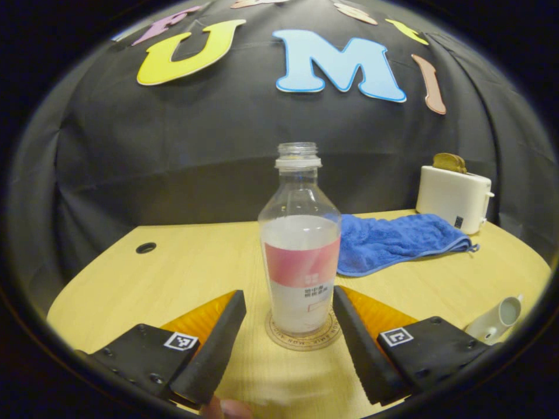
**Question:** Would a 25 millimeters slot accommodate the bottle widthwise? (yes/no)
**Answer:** No

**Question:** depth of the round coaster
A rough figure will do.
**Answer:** Around 151 millimeters

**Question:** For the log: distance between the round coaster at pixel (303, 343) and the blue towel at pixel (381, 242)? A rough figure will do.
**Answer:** Around 245 millimeters

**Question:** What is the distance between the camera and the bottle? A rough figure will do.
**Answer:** Around 114 millimeters

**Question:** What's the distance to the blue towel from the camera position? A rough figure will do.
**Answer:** Around 308 millimeters

